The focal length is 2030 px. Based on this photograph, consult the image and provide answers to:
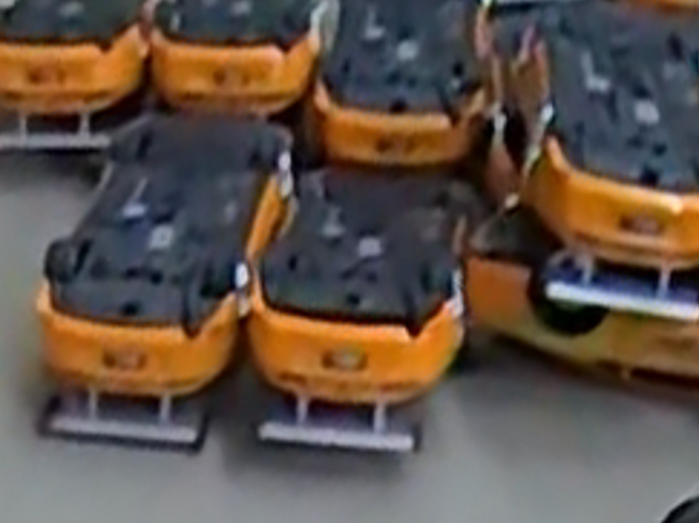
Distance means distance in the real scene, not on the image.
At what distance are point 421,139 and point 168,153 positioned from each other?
0.074 m

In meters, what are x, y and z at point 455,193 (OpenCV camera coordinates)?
(0.030, -0.019, 0.580)

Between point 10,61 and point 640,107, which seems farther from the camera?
point 10,61

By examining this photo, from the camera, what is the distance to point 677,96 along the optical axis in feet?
1.793

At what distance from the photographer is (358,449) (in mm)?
507

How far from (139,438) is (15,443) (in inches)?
1.25

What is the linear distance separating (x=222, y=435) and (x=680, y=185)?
0.131 metres

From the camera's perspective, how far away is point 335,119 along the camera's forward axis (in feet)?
1.969

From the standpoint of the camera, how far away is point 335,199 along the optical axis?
564 mm

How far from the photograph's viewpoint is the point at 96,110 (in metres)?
0.623

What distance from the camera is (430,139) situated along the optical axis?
597 millimetres

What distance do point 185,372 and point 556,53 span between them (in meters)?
0.133

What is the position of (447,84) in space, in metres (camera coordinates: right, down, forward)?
(0.029, -0.053, 0.614)

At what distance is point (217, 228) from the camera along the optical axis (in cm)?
54.7

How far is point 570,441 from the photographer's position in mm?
517

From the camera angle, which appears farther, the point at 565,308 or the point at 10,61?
the point at 10,61

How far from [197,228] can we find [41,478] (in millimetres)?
80

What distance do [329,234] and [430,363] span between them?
2.04 inches

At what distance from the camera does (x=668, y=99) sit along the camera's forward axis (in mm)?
543

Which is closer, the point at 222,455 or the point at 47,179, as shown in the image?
the point at 222,455

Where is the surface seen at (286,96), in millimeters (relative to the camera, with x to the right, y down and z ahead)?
(-19, -50, 622)
